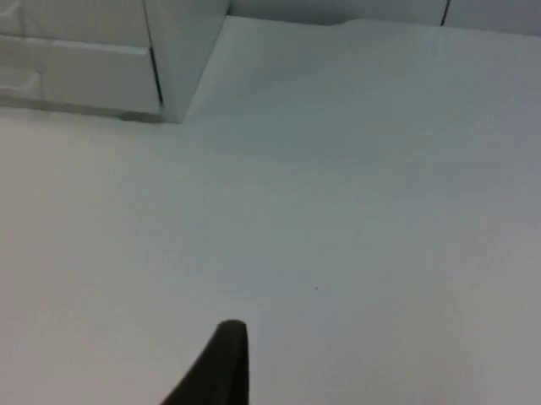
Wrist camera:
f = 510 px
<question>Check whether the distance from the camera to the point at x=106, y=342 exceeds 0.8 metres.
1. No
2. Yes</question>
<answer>1.</answer>
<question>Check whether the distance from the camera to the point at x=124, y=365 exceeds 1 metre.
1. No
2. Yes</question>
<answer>1.</answer>
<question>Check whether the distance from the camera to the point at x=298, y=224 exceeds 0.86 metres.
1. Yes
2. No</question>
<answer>2.</answer>
